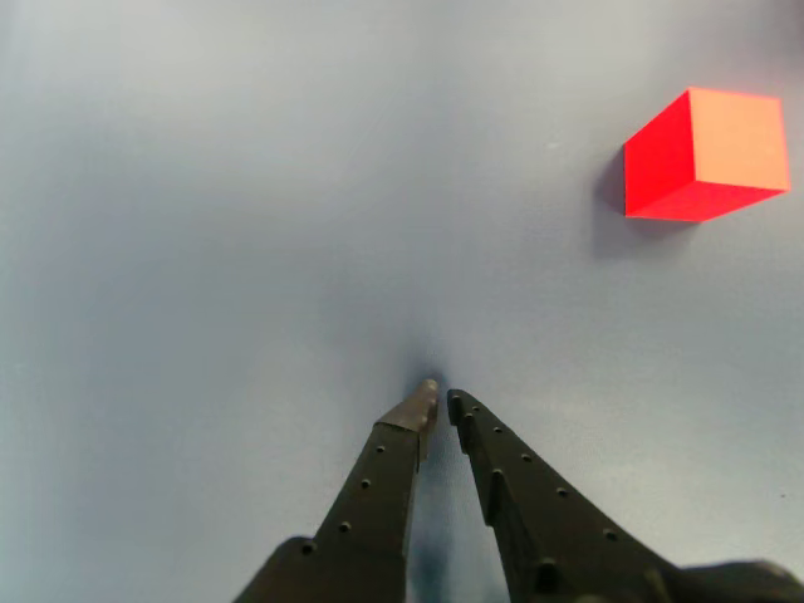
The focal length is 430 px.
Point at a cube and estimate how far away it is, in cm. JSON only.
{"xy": [710, 156], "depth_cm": 12.2}
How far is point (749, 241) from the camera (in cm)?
15.3
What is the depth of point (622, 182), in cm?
15.8
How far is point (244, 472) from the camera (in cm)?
15.1
